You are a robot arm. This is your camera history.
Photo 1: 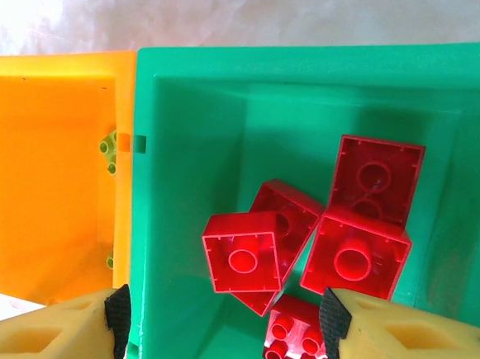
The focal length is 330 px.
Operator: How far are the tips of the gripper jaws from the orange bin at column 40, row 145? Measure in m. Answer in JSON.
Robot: {"value_m": 0.172}
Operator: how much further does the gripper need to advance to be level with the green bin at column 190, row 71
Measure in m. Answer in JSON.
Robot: {"value_m": 0.045}
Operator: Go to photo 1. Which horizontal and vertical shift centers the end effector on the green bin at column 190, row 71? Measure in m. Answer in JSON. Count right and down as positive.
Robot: {"right_m": -0.011, "down_m": -0.059}
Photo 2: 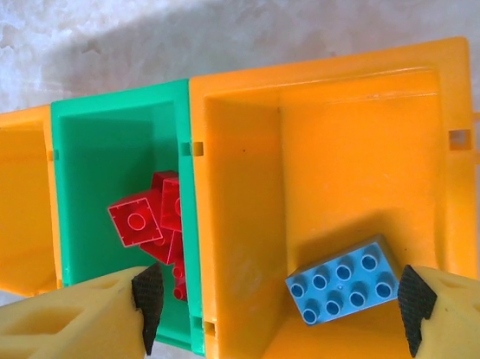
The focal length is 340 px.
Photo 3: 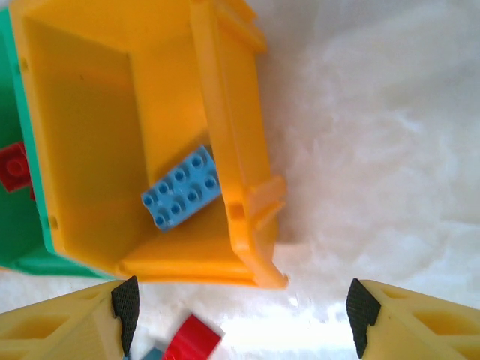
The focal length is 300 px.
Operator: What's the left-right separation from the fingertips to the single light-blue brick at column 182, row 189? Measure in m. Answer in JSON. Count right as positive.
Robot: {"right_m": -0.039}
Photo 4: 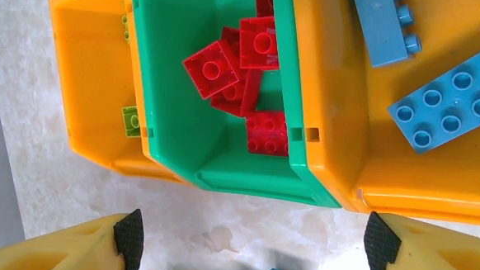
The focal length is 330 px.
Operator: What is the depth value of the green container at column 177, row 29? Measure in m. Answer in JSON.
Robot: {"value_m": 0.240}
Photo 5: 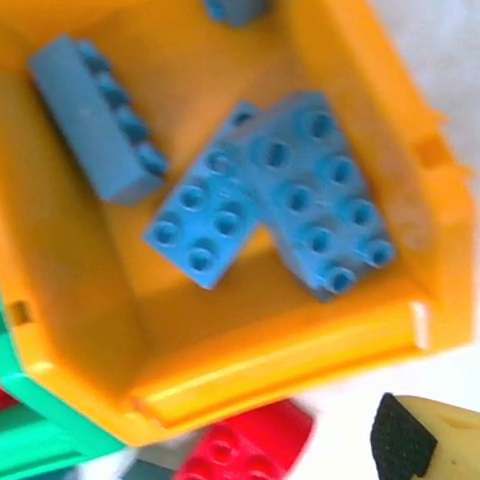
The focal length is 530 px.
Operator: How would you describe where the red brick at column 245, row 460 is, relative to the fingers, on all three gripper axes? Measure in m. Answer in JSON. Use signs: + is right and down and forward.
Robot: {"right_m": 0.029, "down_m": 0.088, "forward_m": 0.065}
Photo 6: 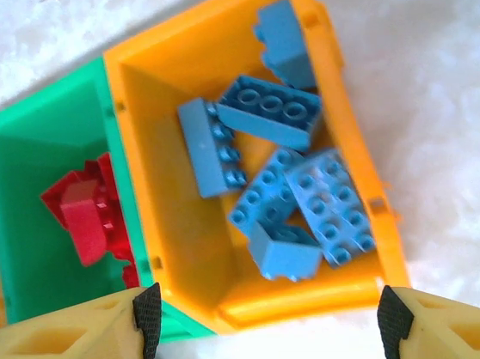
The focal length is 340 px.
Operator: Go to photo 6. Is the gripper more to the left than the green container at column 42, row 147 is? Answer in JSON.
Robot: {"value": false}
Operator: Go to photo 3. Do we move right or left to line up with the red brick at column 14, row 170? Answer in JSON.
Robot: {"value": "left"}
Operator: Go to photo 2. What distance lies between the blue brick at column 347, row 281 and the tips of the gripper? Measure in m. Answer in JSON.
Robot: {"value_m": 0.113}
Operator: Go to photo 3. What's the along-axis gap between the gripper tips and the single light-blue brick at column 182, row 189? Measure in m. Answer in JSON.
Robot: {"value_m": 0.107}
